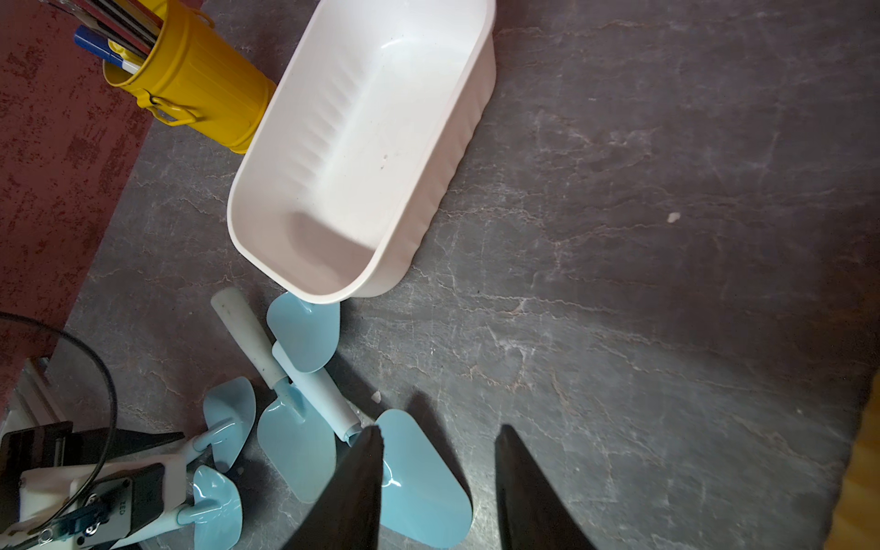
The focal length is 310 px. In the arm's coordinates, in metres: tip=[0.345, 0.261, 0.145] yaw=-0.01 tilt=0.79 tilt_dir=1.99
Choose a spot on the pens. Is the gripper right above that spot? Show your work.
Pens: pixel (125, 21)
Where the gripper would land: (509, 393)
Error right in the picture ≈ -0.245 m
Error up in the picture ≈ 0.247 m
Picture right, in the arm's axes = (cos(yaw), sin(yaw)) = (cos(-0.01), sin(-0.01)) = (1.000, -0.010)
Picture up, in the arm's axes = (-sin(yaw), cos(yaw)) = (0.010, 1.000)
Move = error right * picture right + error up * picture up = -0.245 * (1.000, -0.010) + 0.247 * (0.010, 1.000) = (-0.243, 0.249) m
New position = tip + move = (0.345, 0.261) + (-0.243, 0.249) = (0.102, 0.510) m
Length of the move = sqrt((-0.243)^2 + 0.249^2) = 0.348 m
Lined up (within 0.02 m)? 0.348 >= 0.02, so no
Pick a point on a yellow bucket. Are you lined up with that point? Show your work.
Yellow bucket: pixel (200, 80)
Where the gripper would land: (509, 393)
Error right in the picture ≈ -0.252 m
Error up in the picture ≈ 0.248 m
Picture right, in the arm's axes = (cos(yaw), sin(yaw)) = (cos(-0.01), sin(-0.01)) = (1.000, -0.010)
Picture up, in the arm's axes = (-sin(yaw), cos(yaw)) = (0.010, 1.000)
Move = error right * picture right + error up * picture up = -0.252 * (1.000, -0.010) + 0.248 * (0.010, 1.000) = (-0.250, 0.251) m
New position = tip + move = (0.345, 0.261) + (-0.250, 0.251) = (0.095, 0.512) m
Length of the move = sqrt((-0.250)^2 + 0.251^2) = 0.354 m
Lined up (within 0.02 m)? 0.354 >= 0.02, so no
